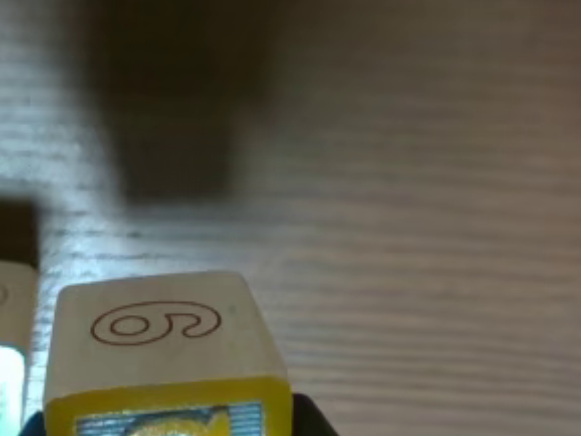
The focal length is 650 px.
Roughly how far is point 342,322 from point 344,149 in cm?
4.2

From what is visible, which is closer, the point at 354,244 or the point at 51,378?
the point at 51,378

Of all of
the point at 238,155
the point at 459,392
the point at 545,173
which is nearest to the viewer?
the point at 238,155

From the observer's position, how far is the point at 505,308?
0.17 meters

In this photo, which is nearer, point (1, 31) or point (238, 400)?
point (238, 400)

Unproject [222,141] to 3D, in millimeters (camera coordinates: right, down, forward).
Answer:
(-14, -15, 131)

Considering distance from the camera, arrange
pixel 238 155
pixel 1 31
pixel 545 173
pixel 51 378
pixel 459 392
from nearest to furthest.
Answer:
pixel 51 378 → pixel 1 31 → pixel 238 155 → pixel 545 173 → pixel 459 392

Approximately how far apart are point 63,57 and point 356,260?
77 millimetres

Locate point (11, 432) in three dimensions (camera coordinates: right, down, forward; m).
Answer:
(-0.050, 0.039, 0.110)

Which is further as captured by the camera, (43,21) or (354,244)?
(354,244)

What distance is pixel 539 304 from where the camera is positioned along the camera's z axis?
169 mm

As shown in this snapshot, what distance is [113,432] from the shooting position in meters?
0.07

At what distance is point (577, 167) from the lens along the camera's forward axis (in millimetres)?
155

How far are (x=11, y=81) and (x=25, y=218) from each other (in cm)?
2.8

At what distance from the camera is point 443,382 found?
0.17m

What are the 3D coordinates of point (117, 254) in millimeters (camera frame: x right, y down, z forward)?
(-37, 8, 135)

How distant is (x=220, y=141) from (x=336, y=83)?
0.03 meters

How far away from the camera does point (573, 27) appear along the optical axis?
0.462 feet

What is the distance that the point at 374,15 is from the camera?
129 millimetres

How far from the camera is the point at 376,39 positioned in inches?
5.15

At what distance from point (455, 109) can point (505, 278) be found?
0.147 feet

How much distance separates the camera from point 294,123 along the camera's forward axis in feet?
0.44
